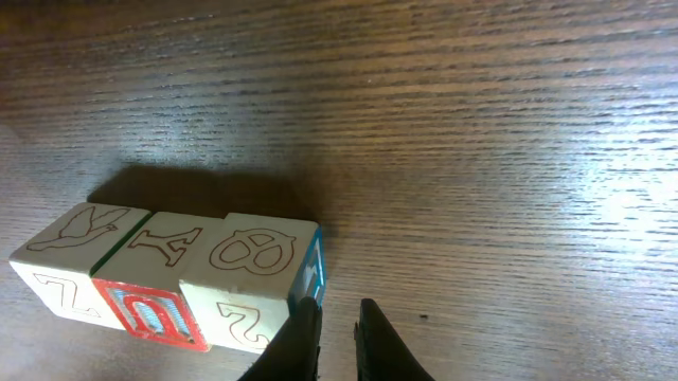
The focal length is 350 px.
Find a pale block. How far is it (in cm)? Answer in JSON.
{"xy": [55, 262], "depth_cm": 9.8}
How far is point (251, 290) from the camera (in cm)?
8.3
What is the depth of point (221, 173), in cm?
10.3
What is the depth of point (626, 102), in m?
0.068
